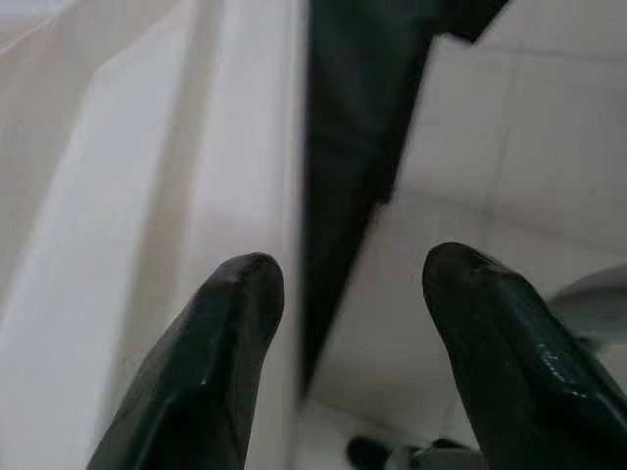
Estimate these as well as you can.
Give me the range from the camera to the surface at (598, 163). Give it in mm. Roughly 853 mm.
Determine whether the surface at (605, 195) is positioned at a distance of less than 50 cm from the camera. No.
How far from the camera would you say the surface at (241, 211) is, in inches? Roughly 5.5 in.
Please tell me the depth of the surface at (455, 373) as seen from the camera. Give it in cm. Estimated at 8.5 cm.
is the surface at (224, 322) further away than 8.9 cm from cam No.
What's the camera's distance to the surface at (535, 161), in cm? Around 85.8 cm.
